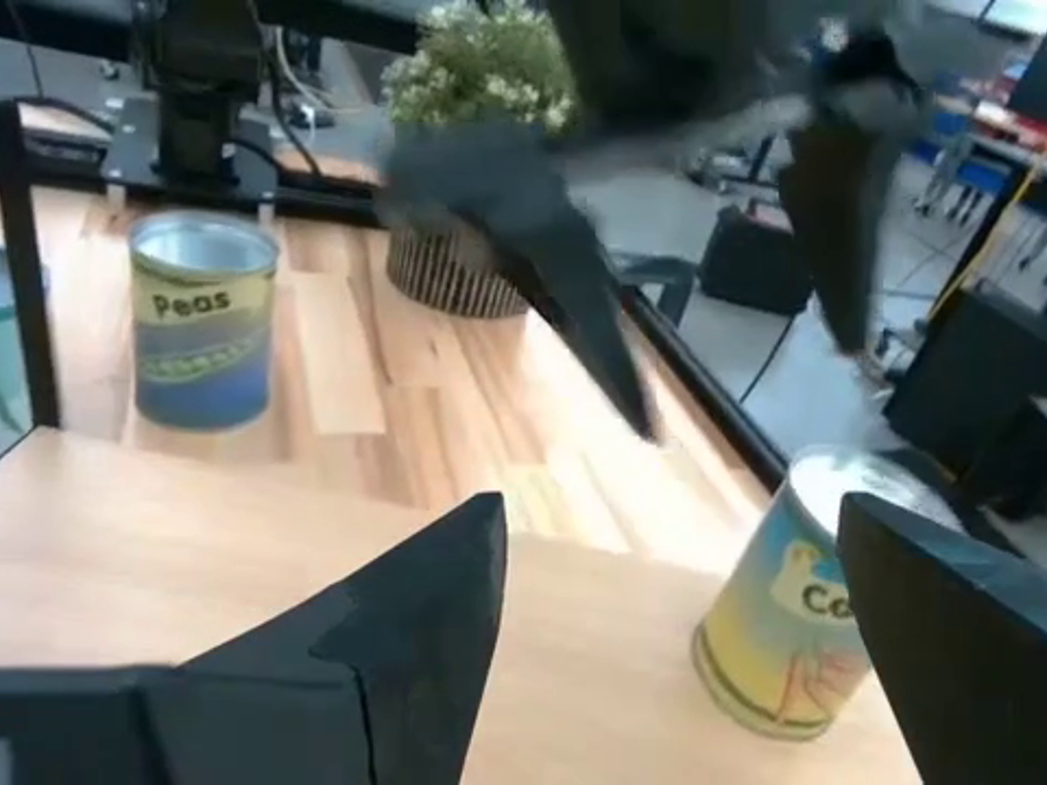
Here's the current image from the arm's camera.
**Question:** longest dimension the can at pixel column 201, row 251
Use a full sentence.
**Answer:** The true length of the can at pixel column 201, row 251, not its pixel size, is 11.5 centimetres.

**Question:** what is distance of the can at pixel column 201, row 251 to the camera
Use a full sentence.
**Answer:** In camera coordinates, the can at pixel column 201, row 251 has a depth of 35.9 centimetres.

